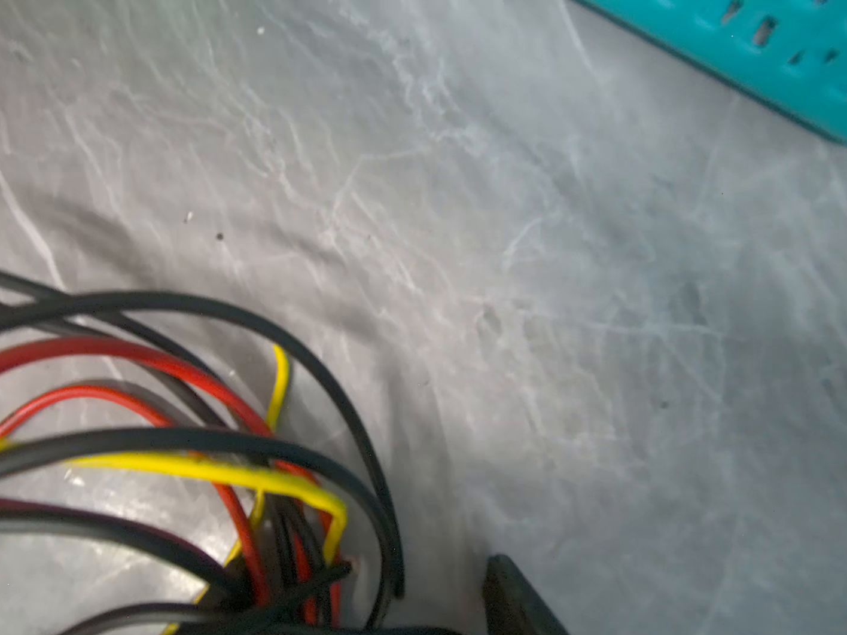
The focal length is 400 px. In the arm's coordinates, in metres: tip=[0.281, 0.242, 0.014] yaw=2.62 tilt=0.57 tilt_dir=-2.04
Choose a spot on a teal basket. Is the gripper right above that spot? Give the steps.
Teal basket: at (846, 70)
Where the gripper would land: (380, 576)
Error right in the picture ≈ 0.100 m
Error up in the picture ≈ 0.106 m
Picture right, in the arm's axes = (cos(yaw), sin(yaw)) = (cos(2.62), sin(2.62)) = (-0.867, 0.498)
Picture up, in the arm's axes = (-sin(yaw), cos(yaw)) = (-0.498, -0.867)
Move = error right × picture right + error up × picture up = 0.100 × (-0.867, 0.498) + 0.106 × (-0.498, -0.867) = (-0.139, -0.042) m
New position = tip + move = (0.281, 0.242) + (-0.139, -0.042) = (0.142, 0.200) m
Distance to move = √((-0.139)² + (-0.042)²) = 0.145 m
Lined up (within 0.02 m)? 0.145 ≥ 0.02, so no
